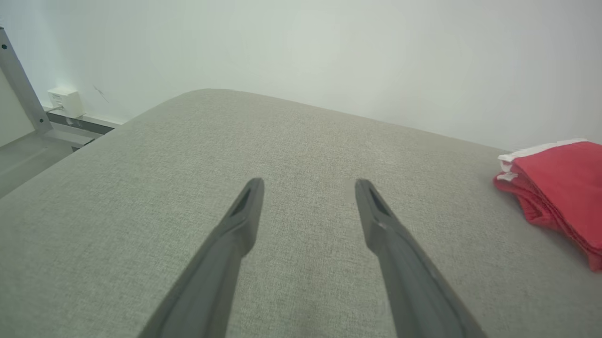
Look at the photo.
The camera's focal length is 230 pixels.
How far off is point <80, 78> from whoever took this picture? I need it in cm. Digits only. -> 71.4
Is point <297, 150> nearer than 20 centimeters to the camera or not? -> Nope.
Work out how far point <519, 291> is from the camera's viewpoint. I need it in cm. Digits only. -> 18.7
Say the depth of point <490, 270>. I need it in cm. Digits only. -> 19.8
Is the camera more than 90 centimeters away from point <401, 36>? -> Nope.
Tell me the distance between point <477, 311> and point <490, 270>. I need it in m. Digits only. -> 0.047
